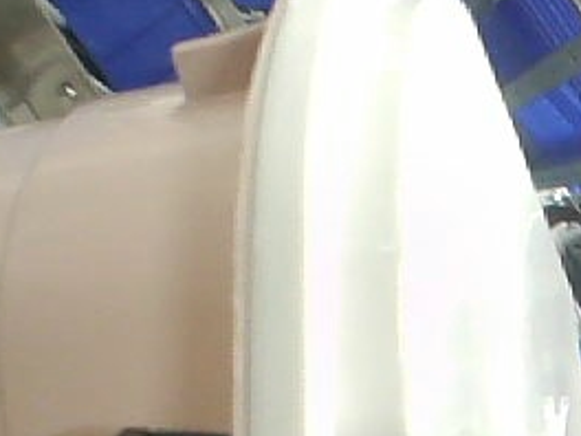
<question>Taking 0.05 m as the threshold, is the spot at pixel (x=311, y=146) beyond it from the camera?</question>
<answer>yes</answer>
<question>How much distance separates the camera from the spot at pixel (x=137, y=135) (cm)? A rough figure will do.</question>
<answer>I'd say 15 cm.</answer>
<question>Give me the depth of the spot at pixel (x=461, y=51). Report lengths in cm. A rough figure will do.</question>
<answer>About 16 cm from the camera.</answer>
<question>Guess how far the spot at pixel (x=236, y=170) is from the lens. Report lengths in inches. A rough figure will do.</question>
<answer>5 in from the camera.</answer>
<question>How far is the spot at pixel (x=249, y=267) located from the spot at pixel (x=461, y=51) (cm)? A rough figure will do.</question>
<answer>About 7 cm apart.</answer>
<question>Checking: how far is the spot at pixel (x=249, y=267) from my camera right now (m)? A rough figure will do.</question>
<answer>Looks like 0.10 m.</answer>
